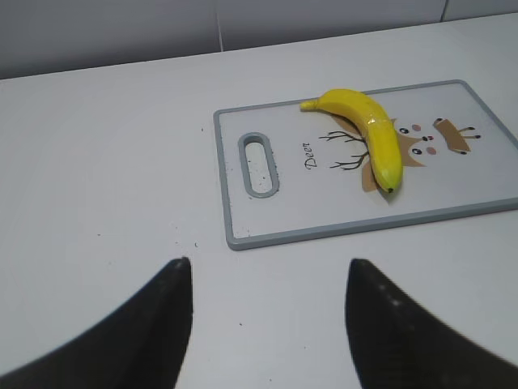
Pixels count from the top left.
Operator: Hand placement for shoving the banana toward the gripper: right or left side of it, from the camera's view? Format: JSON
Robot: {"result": "right"}
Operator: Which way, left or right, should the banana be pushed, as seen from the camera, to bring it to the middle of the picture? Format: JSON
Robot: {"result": "left"}
